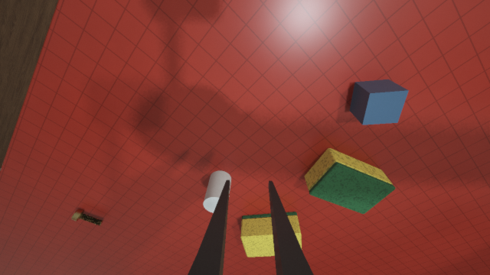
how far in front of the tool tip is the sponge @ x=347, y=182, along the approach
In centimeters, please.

8.1 centimeters.

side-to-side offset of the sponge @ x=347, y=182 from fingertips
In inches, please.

4.8 inches right.

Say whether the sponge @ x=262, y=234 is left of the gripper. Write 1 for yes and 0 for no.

0

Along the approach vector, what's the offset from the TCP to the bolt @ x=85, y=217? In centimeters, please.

11.5 centimeters.

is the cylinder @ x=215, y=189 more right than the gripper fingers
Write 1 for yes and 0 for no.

0

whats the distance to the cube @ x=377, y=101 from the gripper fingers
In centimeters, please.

15.0 centimeters.

